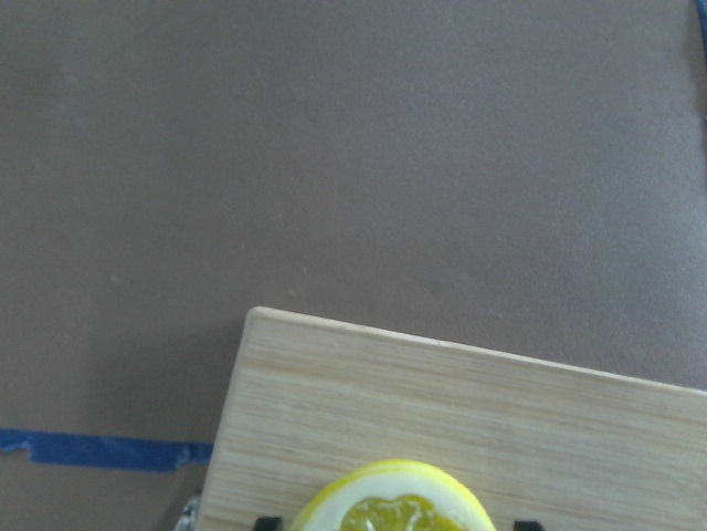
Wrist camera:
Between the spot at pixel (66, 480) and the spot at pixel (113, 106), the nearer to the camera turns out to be the spot at pixel (66, 480).
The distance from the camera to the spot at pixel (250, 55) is 8.4 in.
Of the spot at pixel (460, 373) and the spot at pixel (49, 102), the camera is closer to the spot at pixel (460, 373).
